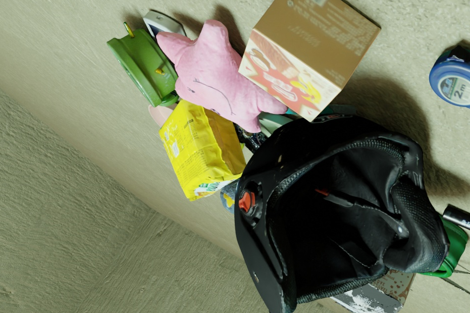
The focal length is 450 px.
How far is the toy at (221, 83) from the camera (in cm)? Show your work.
Edge pixels: (175, 33), (251, 132)
True size ≈ 17.0 cm
Size in the image = sqrt((251 - 175)^2 + (132 - 33)^2) = 125 px
Depth = focal length * true size / size in the image = 450 * 17.0 / 125 = 61.2 cm
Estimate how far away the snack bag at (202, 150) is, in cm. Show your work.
Edge pixels: (181, 99), (219, 189)
True size ≈ 16.7 cm
Size in the image = sqrt((219 - 181)^2 + (189 - 99)^2) = 98 px
Depth = focal length * true size / size in the image = 450 * 16.7 / 98 = 76.7 cm
